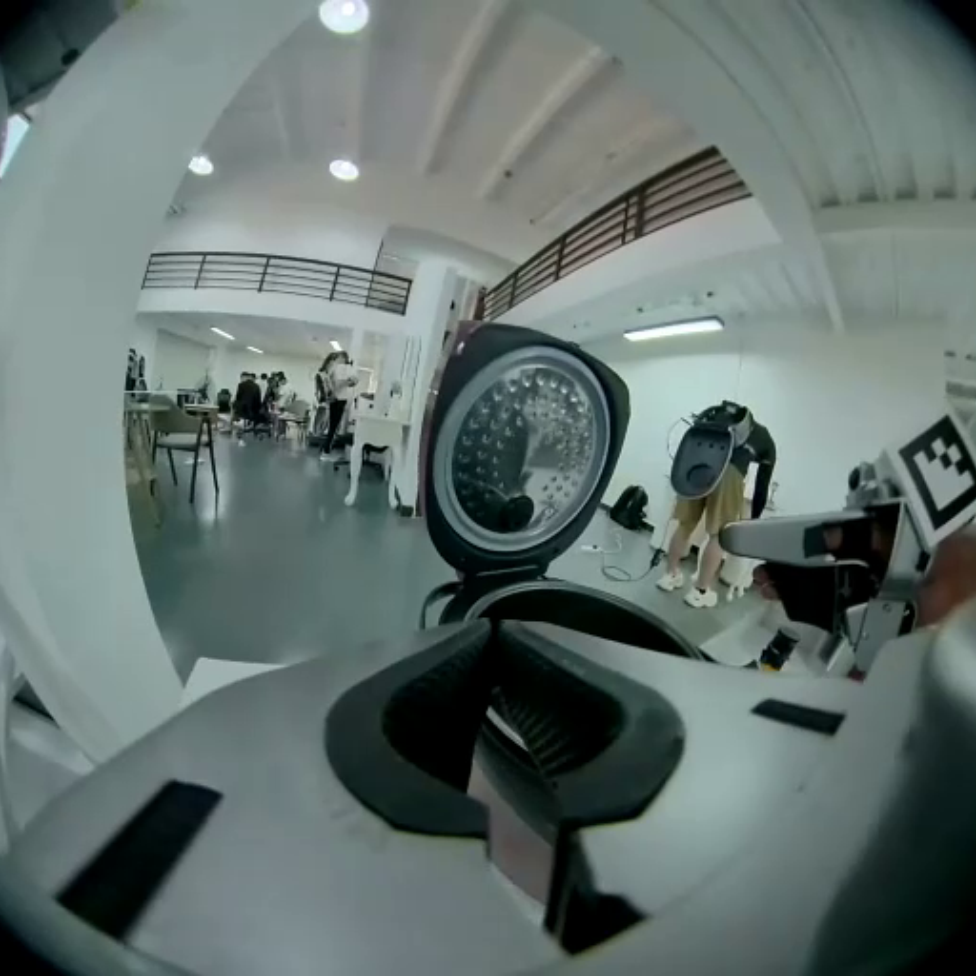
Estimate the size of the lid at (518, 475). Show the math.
Actual size: about 26.0 cm
Endpoints: (500, 569), (547, 335)
Size in the image = sqrt((547 - 500)^2 + (569 - 335)^2) = 239 px
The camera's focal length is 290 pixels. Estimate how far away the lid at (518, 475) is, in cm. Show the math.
Distance from the camera = focal length * actual size / size in the image = 290 * 26.0 / 239 = 31.5 cm
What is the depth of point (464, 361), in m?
0.225
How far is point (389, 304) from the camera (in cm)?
482.4
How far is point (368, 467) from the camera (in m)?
3.498
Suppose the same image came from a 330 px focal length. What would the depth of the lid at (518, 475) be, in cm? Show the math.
Distance from the camera = focal length * actual size / size in the image = 330 * 26.0 / 239 = 35.9 cm
